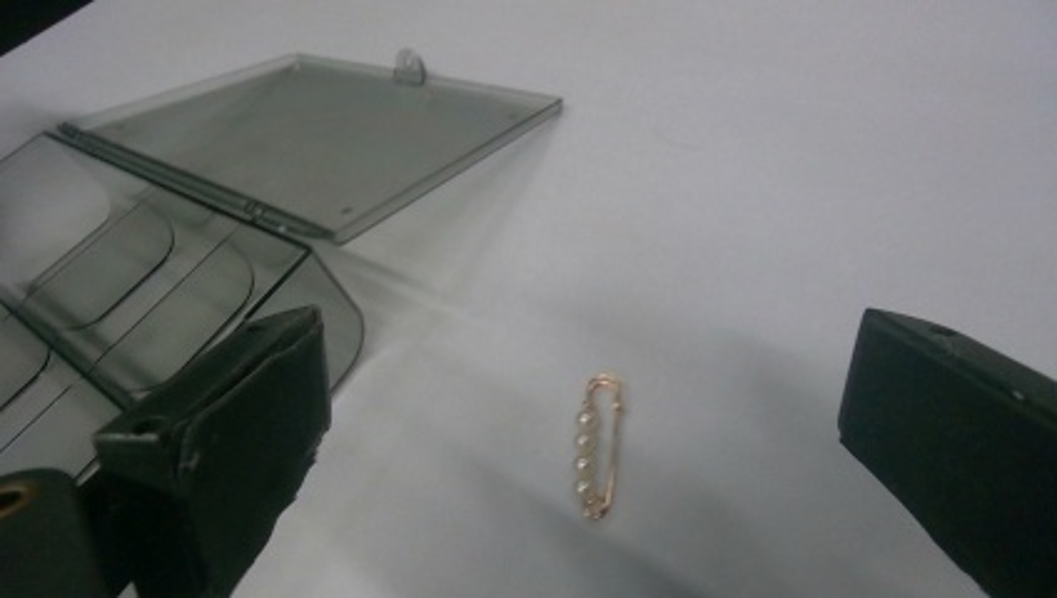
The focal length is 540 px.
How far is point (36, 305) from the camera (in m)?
0.231
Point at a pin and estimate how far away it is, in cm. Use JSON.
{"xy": [599, 444], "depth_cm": 14.3}
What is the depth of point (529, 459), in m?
0.145
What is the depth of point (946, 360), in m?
0.069
